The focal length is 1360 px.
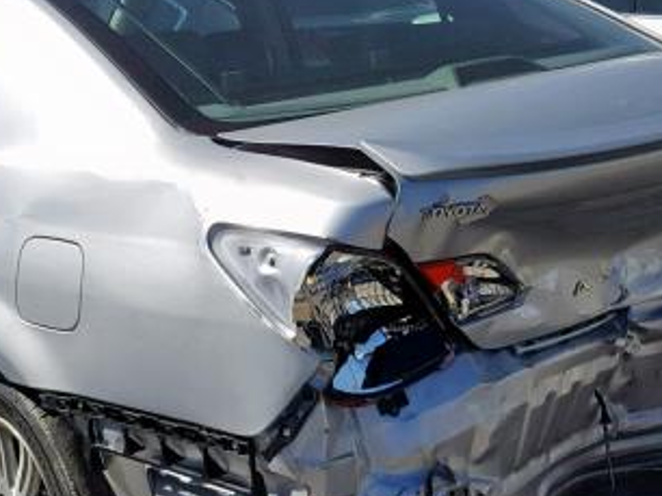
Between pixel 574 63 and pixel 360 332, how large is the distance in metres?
1.31

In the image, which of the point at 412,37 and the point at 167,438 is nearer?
the point at 167,438

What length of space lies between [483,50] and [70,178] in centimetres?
112

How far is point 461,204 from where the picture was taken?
7.67ft

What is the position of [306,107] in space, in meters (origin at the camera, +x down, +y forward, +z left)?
(-0.30, 2.95, 0.05)

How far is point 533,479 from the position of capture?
2540 mm

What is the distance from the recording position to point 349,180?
2354mm

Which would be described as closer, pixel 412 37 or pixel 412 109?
pixel 412 109

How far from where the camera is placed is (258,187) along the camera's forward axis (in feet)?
8.01

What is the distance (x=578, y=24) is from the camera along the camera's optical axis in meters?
3.73

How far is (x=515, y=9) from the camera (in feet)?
12.1

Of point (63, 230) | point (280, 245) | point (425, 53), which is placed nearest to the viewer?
point (280, 245)

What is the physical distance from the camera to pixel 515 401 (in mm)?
2455

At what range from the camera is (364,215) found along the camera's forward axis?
7.49ft

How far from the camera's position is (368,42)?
11.1 feet

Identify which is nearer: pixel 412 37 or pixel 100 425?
pixel 100 425

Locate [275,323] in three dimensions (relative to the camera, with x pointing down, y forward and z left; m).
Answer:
(0.13, 2.34, 0.09)

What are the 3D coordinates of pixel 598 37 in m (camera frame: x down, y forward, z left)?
(-0.56, 3.66, -0.71)

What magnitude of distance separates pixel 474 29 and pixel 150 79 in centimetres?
98

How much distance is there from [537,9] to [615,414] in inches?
57.1

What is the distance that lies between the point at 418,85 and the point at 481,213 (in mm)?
842

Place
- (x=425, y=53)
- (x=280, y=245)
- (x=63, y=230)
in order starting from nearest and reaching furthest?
(x=280, y=245), (x=63, y=230), (x=425, y=53)

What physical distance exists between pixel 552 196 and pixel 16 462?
1.40m
